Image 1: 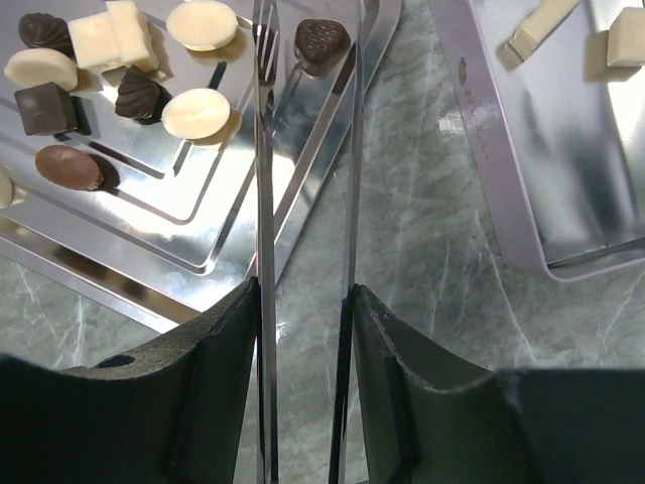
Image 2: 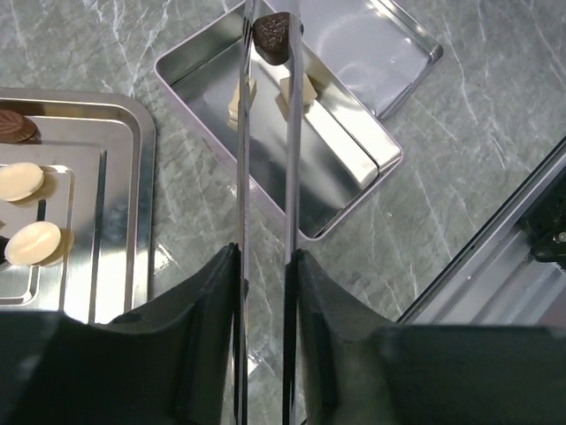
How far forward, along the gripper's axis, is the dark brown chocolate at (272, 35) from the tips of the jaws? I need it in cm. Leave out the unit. 7.5
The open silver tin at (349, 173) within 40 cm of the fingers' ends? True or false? True.
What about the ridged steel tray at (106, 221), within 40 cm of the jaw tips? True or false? True.
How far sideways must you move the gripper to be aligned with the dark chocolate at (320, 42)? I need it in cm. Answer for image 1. 0.4 right
